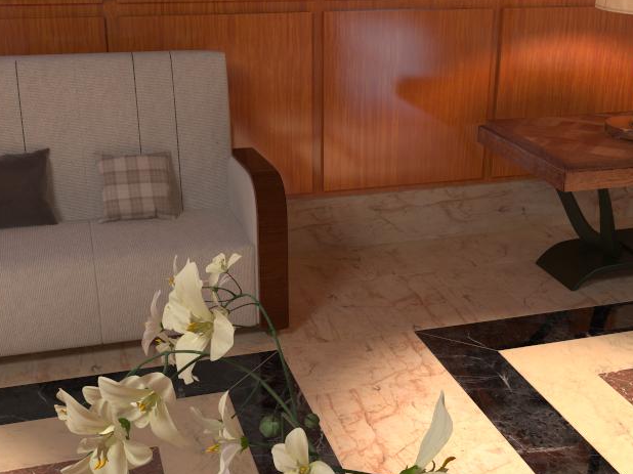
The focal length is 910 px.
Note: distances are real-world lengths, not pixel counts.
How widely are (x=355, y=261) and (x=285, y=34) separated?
3.29 feet

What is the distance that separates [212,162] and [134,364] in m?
0.81

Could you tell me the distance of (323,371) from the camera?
3.03 metres

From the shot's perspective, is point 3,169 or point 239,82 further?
point 239,82

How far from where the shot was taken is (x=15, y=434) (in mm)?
2686

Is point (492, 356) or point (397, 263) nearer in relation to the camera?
point (492, 356)

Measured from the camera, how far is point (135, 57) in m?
3.27

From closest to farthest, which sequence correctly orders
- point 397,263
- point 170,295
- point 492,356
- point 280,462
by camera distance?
point 280,462 < point 170,295 < point 492,356 < point 397,263

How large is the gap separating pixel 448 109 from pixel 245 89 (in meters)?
0.90

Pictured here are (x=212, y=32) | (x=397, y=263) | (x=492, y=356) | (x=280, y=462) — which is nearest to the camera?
(x=280, y=462)

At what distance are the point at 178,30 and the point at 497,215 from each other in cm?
171

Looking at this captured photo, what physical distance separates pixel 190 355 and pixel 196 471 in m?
1.59

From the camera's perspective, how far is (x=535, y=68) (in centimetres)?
398

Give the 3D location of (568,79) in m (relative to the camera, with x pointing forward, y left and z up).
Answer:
(4.05, -1.14, 0.71)

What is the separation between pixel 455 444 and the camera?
8.57 feet

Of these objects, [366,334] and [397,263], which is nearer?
[366,334]

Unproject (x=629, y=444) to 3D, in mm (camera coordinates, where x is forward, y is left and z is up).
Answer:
(2603, -916, -609)

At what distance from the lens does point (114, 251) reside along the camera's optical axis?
9.91 ft

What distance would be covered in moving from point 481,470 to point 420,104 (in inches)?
73.0

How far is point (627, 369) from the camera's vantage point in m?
3.03

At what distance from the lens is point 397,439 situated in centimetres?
264

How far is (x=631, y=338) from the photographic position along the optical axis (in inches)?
128

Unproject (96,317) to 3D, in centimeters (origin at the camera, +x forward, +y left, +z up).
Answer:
(302, 72, -27)
